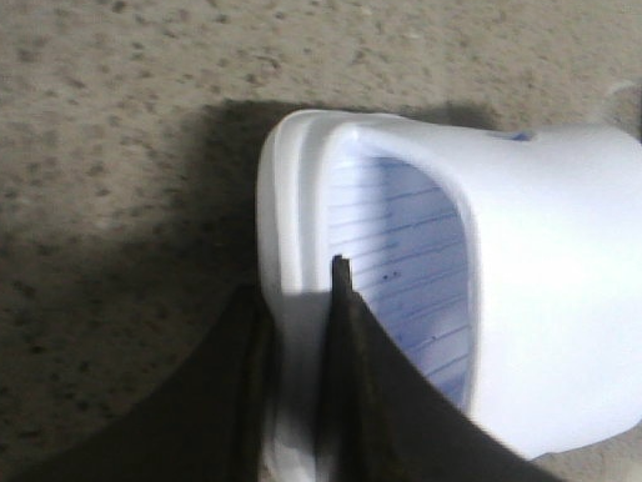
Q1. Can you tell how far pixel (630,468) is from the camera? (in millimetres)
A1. Around 328 millimetres.

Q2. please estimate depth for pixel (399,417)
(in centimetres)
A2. I'd say 7.7 centimetres.

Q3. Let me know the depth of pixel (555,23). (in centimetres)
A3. I'd say 26.3 centimetres.

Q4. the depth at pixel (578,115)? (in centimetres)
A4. Estimated at 28.1 centimetres.

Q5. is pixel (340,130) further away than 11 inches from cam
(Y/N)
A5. N

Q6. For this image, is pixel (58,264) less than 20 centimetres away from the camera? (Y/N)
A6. Y

